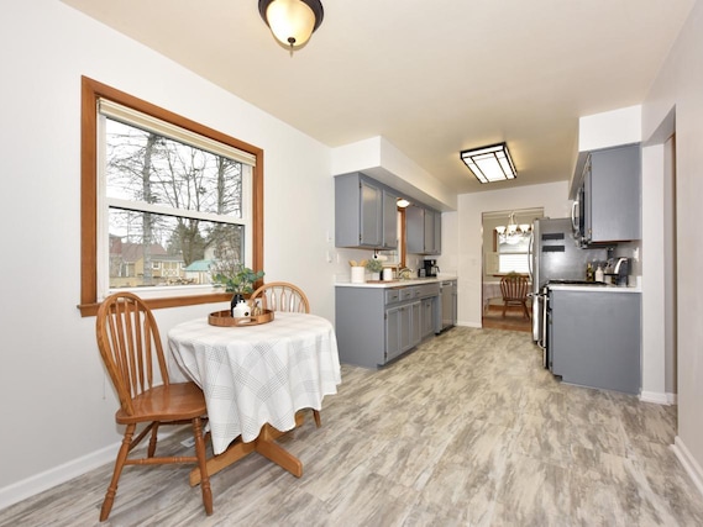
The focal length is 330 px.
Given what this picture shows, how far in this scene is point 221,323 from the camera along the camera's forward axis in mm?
1825

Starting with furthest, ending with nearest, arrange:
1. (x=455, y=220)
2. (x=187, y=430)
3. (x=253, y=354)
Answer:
1. (x=455, y=220)
2. (x=187, y=430)
3. (x=253, y=354)

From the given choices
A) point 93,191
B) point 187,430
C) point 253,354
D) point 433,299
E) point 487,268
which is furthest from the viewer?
point 487,268

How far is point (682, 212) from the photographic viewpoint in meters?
1.92

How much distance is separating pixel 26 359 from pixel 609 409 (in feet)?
12.3

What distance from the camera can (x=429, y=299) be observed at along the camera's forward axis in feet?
16.0

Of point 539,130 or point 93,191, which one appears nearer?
point 93,191

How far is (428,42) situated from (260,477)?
2687 millimetres

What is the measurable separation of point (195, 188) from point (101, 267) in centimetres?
88

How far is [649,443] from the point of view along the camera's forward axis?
2094 mm

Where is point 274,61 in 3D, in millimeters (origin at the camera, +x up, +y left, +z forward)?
(1382, 526, 2232)

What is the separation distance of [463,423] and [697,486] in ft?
3.65

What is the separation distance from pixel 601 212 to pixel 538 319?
4.95 feet

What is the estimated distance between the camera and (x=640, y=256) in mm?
2938

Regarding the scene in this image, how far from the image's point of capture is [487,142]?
375 centimetres

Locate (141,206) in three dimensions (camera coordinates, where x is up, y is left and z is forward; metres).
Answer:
(0.37, 1.36, 2.08)

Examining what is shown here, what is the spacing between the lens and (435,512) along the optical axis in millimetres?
1481

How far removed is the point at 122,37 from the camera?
194 cm

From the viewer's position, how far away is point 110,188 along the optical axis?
1.96 m

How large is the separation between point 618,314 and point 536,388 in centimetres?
94

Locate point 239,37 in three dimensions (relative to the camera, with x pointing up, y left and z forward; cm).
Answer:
(139, 69, 200)

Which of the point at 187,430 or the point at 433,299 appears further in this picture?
the point at 433,299

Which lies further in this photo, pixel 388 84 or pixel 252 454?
pixel 388 84
